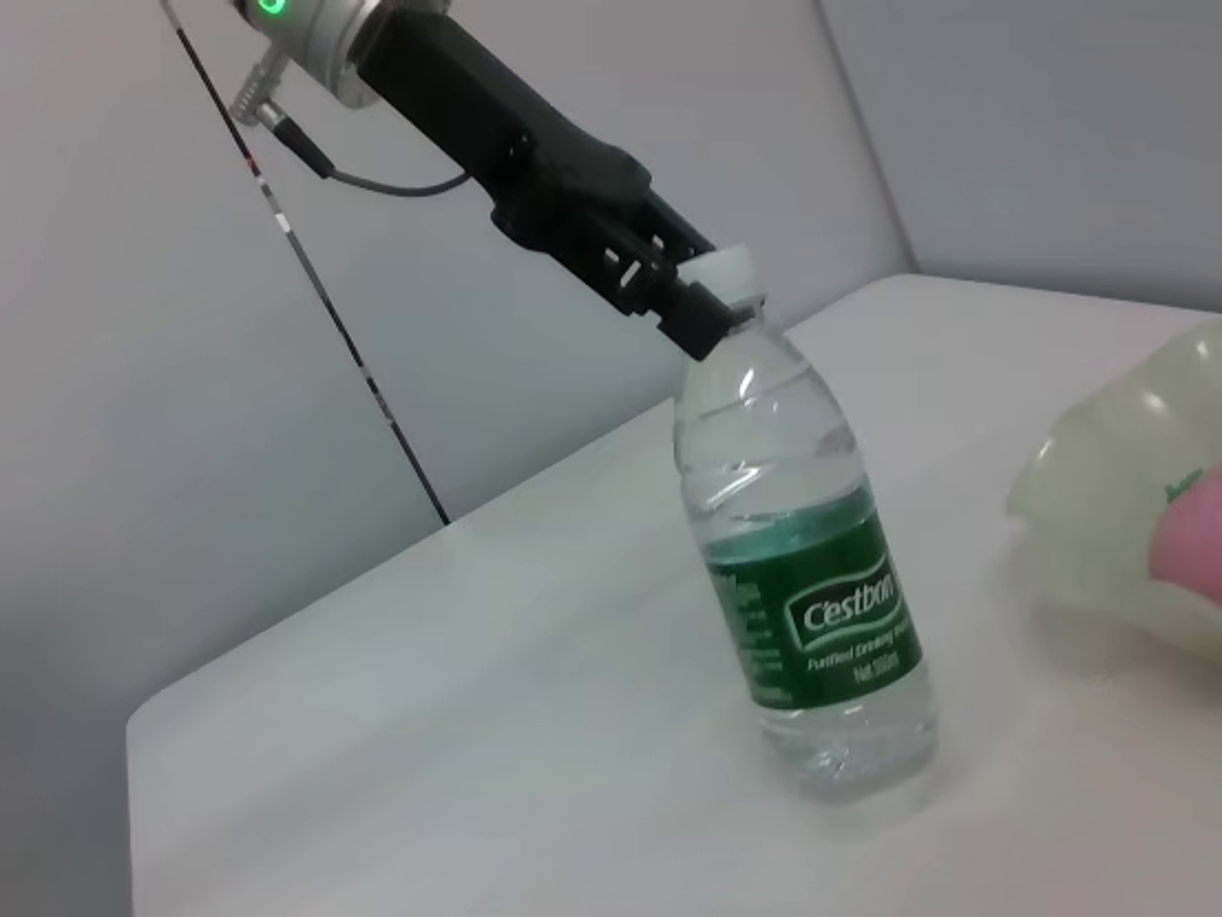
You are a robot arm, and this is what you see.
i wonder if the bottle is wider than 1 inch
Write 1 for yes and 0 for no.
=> 1
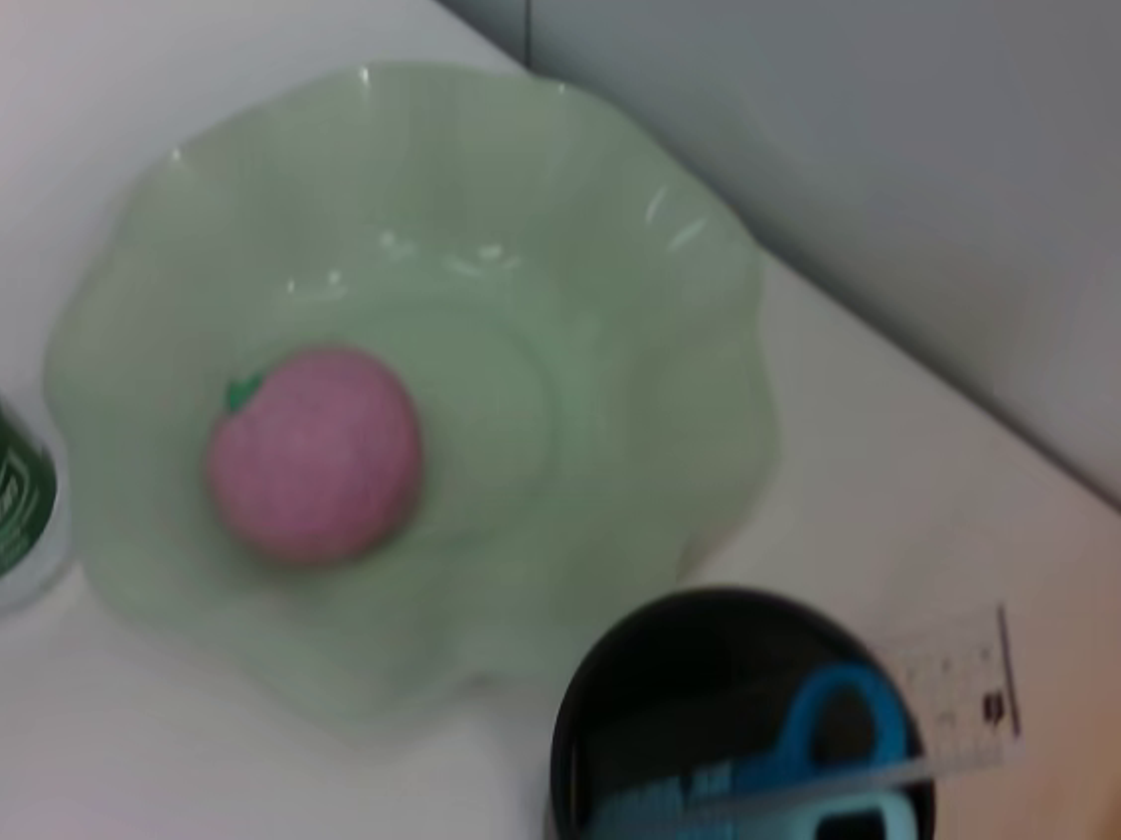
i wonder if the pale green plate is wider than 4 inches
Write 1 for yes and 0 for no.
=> 1
